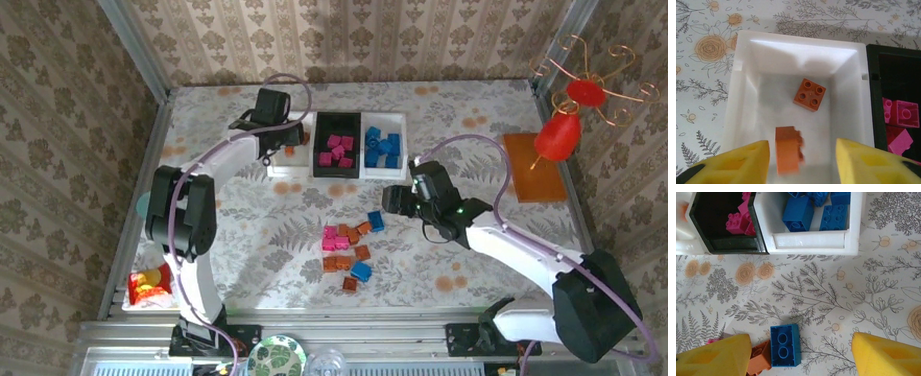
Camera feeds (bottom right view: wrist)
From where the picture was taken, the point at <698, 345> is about 25.8 cm away.
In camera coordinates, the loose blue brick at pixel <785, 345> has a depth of 18.3 cm.
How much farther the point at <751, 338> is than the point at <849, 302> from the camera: 3.6 cm.
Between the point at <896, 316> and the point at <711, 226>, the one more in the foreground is the point at <896, 316>.
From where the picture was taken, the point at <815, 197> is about 21.0 cm away.
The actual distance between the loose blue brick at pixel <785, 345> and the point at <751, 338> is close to 6.9 cm.
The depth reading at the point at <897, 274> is 17.6 cm.
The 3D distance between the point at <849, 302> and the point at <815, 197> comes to 15.2 cm.
